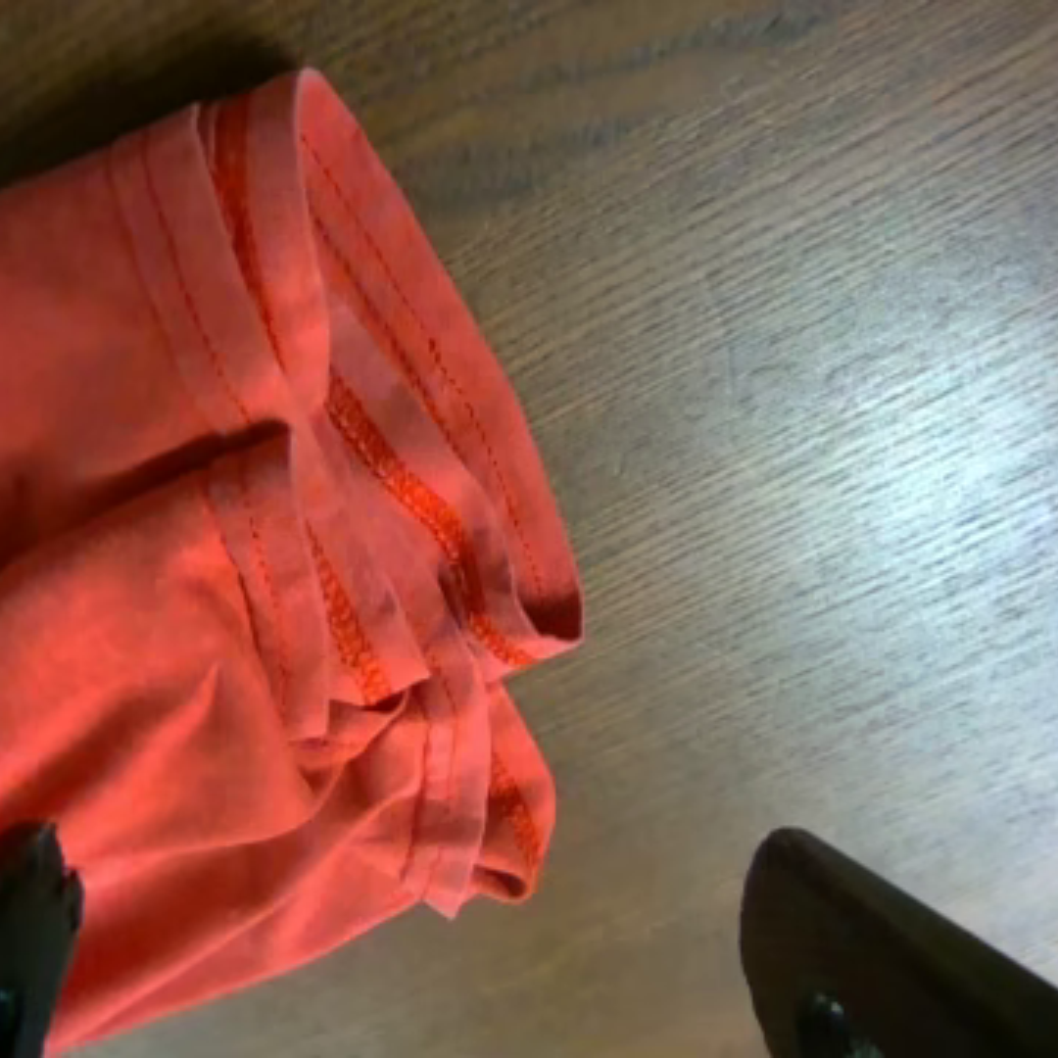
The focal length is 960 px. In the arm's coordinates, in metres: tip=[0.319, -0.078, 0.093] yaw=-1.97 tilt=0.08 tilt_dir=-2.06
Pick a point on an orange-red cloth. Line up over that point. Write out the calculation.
Orange-red cloth: at (66, 542)
Where the gripper would land: (372, 516)
Error right in the image: about -0.051 m
Error up in the image: about 0.003 m
Image right, in the arm's axes = (cos(yaw), sin(yaw)) = (cos(-1.97), sin(-1.97)) = (-0.389, -0.921)
Image up, in the arm's axes = (-sin(yaw), cos(yaw)) = (0.921, -0.389)
Move = error right * image right + error up * image up = -0.051 * (-0.389, -0.921) + 0.003 * (0.921, -0.389) = (0.023, 0.046) m
Target = tip + move = (0.319, -0.078) + (0.023, 0.046) = (0.342, -0.032) m
Distance to move = sqrt(0.023^2 + 0.046^2) = 0.051 m
Lined up already (within 0.02 m)? 0.051 >= 0.02, so no
